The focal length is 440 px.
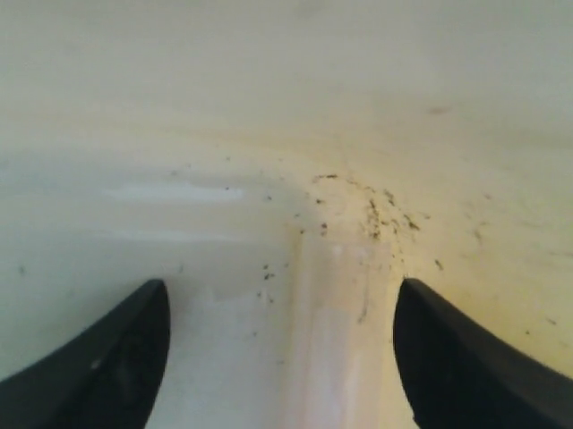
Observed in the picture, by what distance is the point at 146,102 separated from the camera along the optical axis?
11.2 centimetres

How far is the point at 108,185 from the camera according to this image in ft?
0.38

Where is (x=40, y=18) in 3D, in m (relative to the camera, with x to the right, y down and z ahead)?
(-0.054, -0.039, 0.099)

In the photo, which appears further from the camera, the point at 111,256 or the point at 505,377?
the point at 111,256

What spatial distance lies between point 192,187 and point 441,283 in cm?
7.4

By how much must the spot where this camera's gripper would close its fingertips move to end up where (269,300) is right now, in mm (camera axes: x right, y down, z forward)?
(-4, 1, 16)

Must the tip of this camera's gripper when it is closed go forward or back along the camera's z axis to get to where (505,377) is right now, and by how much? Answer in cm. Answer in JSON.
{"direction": "back", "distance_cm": 4.4}

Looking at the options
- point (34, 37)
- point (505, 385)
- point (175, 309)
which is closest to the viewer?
point (505, 385)

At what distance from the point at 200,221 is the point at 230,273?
18mm

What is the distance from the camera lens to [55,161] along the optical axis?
0.356ft

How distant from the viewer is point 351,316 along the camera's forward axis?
14.3 cm

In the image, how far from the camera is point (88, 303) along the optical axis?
0.12m

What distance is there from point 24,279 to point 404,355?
0.308 feet

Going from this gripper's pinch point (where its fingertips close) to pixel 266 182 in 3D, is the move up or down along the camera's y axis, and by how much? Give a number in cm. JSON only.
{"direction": "up", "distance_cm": 3.6}

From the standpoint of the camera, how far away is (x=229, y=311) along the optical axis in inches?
5.20

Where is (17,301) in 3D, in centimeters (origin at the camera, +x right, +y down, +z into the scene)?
(-6.6, 2.6, 11.0)

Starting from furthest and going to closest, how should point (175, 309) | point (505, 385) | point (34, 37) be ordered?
point (175, 309), point (34, 37), point (505, 385)

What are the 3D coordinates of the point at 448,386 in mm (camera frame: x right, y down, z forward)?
(31, 36, 83)

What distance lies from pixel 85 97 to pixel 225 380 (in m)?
0.09

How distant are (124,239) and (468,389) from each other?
0.09 meters

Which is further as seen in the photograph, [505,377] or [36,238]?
[36,238]

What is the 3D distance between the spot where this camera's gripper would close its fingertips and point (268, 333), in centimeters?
2.1

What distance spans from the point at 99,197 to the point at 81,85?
0.03 m

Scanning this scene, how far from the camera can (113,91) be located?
0.11m

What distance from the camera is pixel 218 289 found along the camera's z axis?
0.13 m

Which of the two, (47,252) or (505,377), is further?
(47,252)

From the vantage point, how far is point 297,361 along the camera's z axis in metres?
0.14
